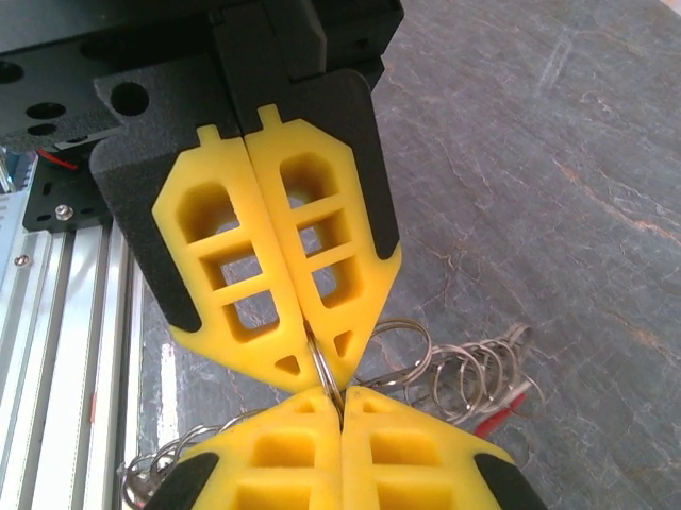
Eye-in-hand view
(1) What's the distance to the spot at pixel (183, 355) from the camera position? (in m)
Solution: 0.291 m
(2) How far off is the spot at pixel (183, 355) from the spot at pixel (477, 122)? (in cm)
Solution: 35.9 cm
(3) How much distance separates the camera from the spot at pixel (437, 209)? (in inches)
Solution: 14.5 in
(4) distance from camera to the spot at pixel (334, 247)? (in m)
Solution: 0.092 m
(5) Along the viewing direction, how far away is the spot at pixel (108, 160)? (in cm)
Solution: 7.2 cm
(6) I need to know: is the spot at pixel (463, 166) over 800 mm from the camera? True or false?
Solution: false
